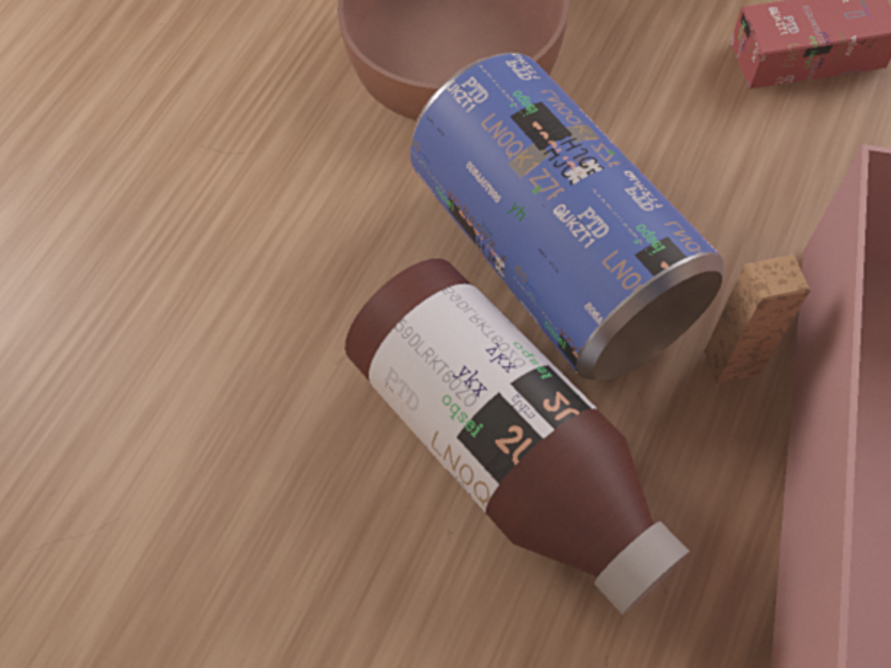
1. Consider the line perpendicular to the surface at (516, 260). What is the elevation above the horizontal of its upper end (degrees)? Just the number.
22
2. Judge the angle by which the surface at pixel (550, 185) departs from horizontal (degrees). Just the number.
17
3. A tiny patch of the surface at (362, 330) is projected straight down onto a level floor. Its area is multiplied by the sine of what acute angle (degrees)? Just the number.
41
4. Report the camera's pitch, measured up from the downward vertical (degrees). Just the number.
28
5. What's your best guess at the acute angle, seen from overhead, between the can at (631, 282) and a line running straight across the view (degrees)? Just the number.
57
